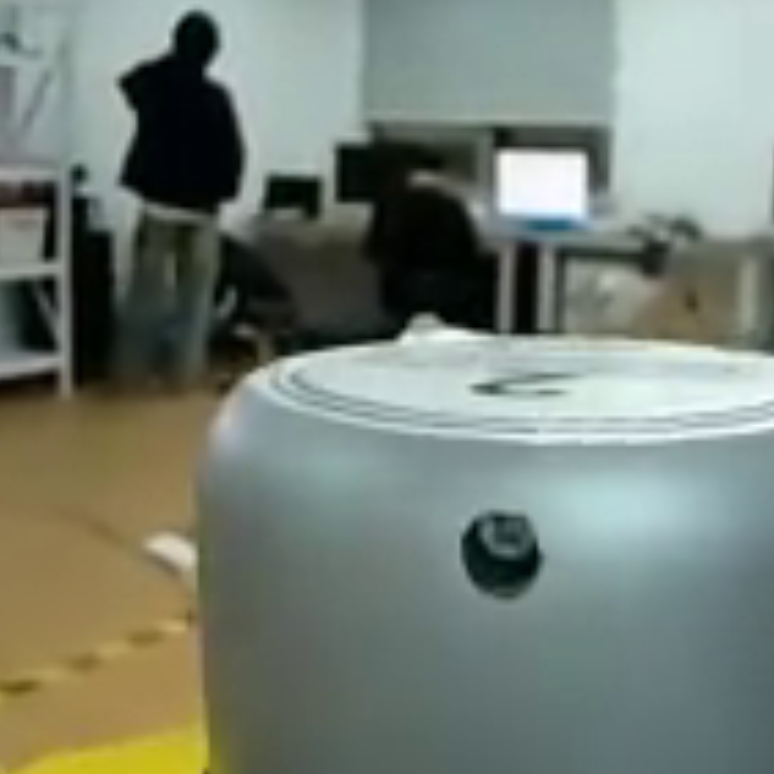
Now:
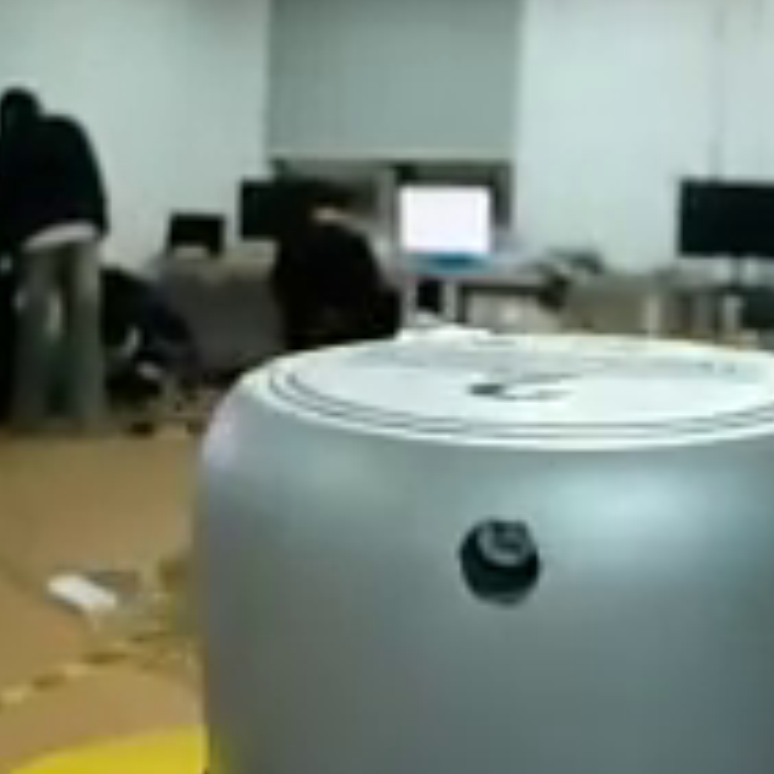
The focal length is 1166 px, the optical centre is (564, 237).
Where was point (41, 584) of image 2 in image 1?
[138, 542]
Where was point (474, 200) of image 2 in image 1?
[571, 165]
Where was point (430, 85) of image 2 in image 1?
[527, 49]
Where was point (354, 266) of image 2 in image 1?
[450, 229]
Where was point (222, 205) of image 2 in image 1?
[318, 168]
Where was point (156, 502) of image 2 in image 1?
hidden
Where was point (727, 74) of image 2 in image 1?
out of view
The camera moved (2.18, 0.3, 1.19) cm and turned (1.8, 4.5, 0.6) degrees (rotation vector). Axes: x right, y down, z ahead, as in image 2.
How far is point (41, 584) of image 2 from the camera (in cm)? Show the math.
Same point in image 1: (138, 542)
Lens distortion: too large to triangulate
Estimated depth ≈ 283.6 cm
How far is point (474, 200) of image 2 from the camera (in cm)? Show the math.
Same point in image 1: (571, 165)
Lens distortion: small
With the camera's turn undone = (571, 165) rotated by (-1.8, -4.5, -0.6) degrees = (479, 202)
Disparity in x = 479 − 474 = 5 px, too small to triangulate
Estimated depth ≈ 577.6 cm
